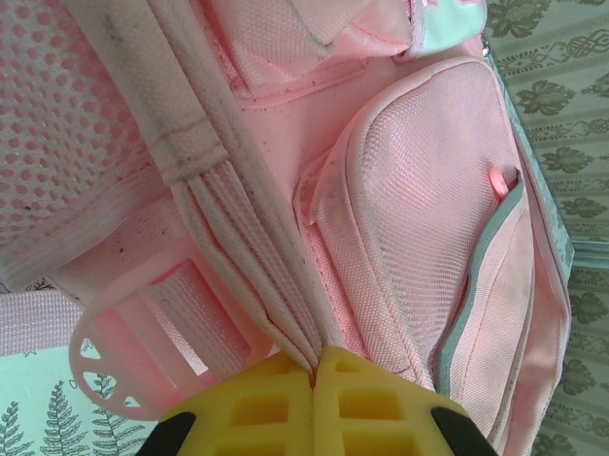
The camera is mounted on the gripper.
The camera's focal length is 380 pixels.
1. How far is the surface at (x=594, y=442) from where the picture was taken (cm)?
Depth: 63.1 cm.
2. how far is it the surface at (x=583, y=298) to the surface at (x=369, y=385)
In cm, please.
About 88.6 cm.
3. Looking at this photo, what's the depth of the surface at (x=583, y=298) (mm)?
I'd estimate 755 mm.
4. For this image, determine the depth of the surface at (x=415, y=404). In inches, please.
I'd estimate 2.5 in.
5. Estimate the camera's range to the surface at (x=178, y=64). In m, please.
It's 0.068 m away.
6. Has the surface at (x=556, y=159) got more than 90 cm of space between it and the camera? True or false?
False.
